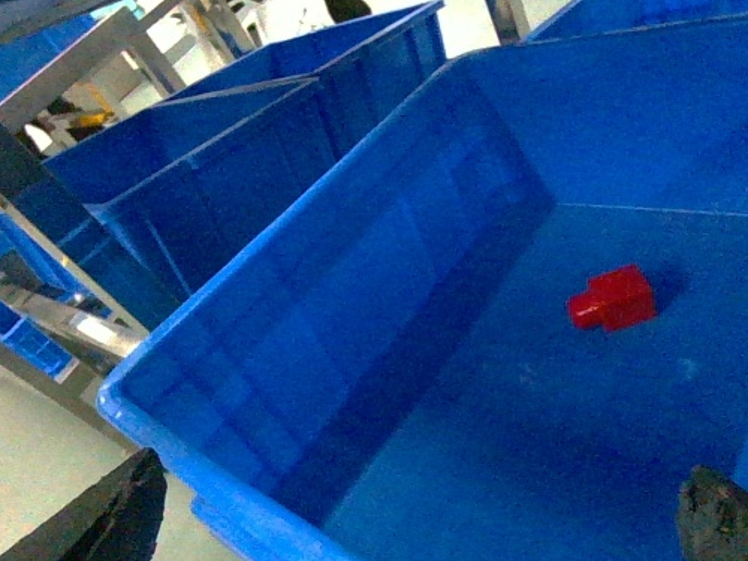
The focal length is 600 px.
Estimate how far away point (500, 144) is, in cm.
58.2
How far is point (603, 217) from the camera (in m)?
0.514
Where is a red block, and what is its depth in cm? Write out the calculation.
Location: (614, 299)
Edges: (568, 317), (651, 287)
Span in the image = √((651 − 568)² + (317 − 287)²) = 88 px
Real span ≈ 6.1 cm
Distance from the camera = focal length × real span / span in the image = 600 × 6.1 / 88 = 41.6 cm
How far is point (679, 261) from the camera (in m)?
0.455
